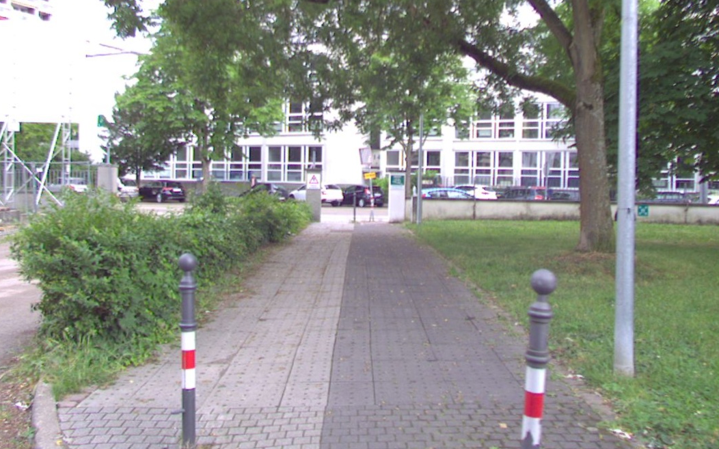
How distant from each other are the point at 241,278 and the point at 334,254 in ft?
9.60

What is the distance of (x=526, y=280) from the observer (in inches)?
342

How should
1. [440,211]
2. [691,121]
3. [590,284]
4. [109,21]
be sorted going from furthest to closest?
[440,211]
[691,121]
[590,284]
[109,21]

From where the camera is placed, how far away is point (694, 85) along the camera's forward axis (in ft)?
44.6

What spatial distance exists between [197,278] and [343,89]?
435 inches

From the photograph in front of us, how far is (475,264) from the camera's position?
32.8 feet

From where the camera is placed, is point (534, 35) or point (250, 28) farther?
point (534, 35)

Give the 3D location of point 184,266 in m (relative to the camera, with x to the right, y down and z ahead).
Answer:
(-1.68, 0.39, 6.53)

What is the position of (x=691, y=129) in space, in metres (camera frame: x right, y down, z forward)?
(6.93, -1.95, 14.36)

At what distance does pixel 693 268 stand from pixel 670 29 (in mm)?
8090

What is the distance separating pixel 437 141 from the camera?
55.0m

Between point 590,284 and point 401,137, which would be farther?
point 401,137

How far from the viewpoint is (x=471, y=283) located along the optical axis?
334 inches

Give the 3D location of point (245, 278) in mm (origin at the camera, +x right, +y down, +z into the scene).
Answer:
(-1432, 654, 8576)

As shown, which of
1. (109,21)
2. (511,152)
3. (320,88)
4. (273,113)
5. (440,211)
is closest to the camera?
(109,21)

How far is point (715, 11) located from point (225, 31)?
1312 cm

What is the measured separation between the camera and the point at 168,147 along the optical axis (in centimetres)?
4703

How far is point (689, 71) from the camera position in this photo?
14.0 meters

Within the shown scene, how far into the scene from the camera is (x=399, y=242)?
14.4 metres

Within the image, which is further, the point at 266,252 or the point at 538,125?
the point at 538,125

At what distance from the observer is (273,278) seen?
861 cm

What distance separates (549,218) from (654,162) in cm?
1038

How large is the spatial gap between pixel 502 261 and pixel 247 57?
602cm
